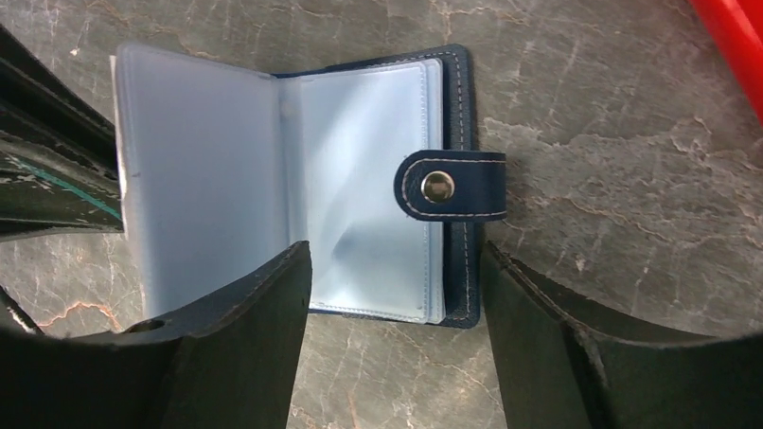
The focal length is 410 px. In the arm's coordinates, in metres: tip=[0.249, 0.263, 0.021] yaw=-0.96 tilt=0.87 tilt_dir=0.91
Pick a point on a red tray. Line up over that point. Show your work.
Red tray: at (748, 5)
Spot straight below the gripper: (399, 246)
Gap right in the image ≈ 0.094 m
Gap up in the image ≈ 0.067 m
Image right, in the arm's axes = (cos(yaw), sin(yaw)) = (cos(-0.96), sin(-0.96)) = (0.574, -0.819)
Image up, in the arm's axes = (-sin(yaw), cos(yaw)) = (0.819, 0.574)
Move = gap right × image right + gap up × image up = 0.094 × (0.574, -0.819) + 0.067 × (0.819, 0.574) = (0.109, -0.039) m
New position = tip + move = (0.249, 0.263) + (0.109, -0.039) = (0.358, 0.224) m
Length of the move = √(0.109² + (-0.039)²) = 0.116 m
Lined up to begin with (within 0.02 m)? 0.116 ≥ 0.02, so no
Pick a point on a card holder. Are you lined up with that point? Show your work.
Card holder: at (272, 161)
Spot straight below the gripper: (399, 246)
Gap right in the image ≈ -0.054 m
Gap up in the image ≈ 0.033 m
Image right, in the arm's axes = (cos(yaw), sin(yaw)) = (cos(-0.96), sin(-0.96)) = (0.574, -0.819)
Image up, in the arm's axes = (-sin(yaw), cos(yaw)) = (0.819, 0.574)
Move = gap right × image right + gap up × image up = -0.054 × (0.574, -0.819) + 0.033 × (0.819, 0.574) = (-0.004, 0.063) m
New position = tip + move = (0.249, 0.263) + (-0.004, 0.063) = (0.245, 0.326) m
Length of the move = √((-0.004)² + 0.063²) = 0.063 m
Lined up (within 0.02 m)? 0.063 ≥ 0.02, so no
